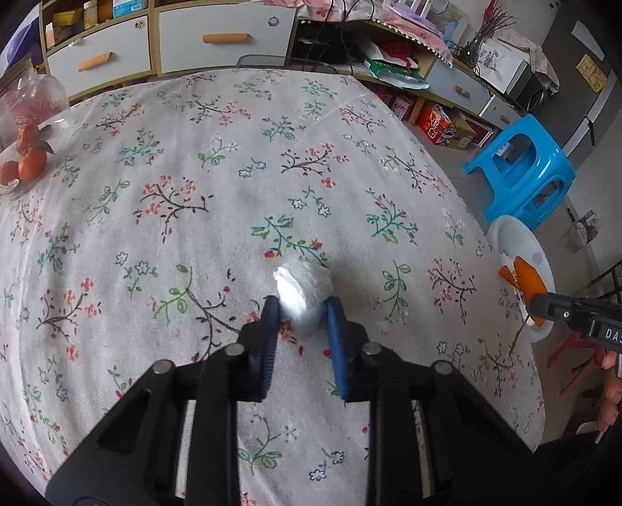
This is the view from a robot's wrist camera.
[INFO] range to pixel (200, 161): 6 in
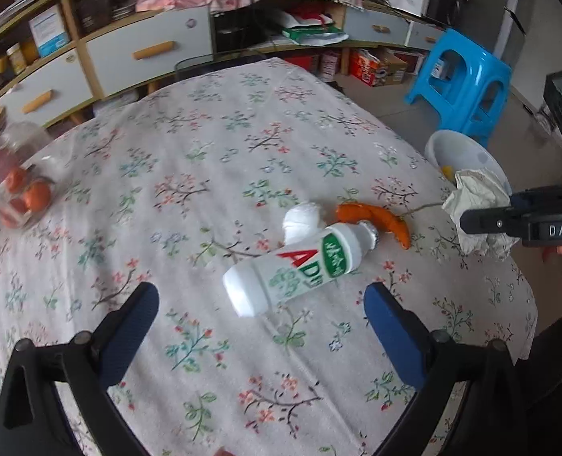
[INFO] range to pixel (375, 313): 4 in
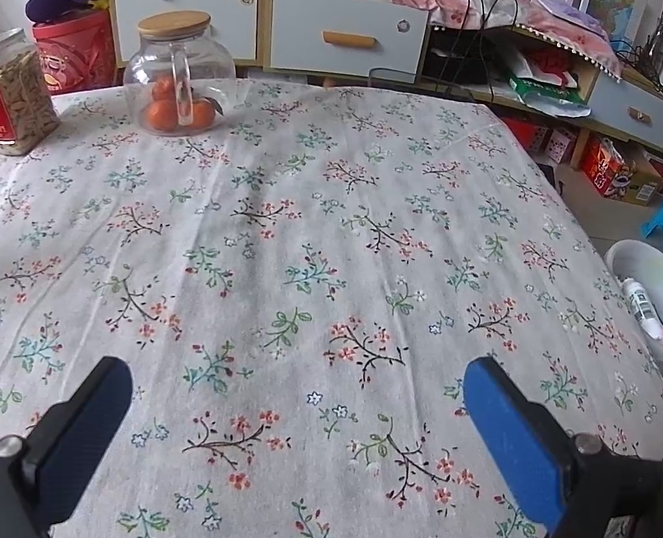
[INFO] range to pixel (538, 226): 15 in
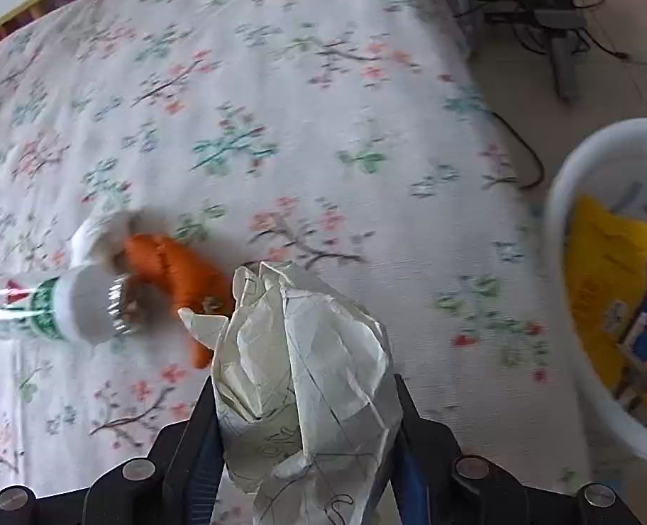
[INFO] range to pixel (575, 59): 23 in
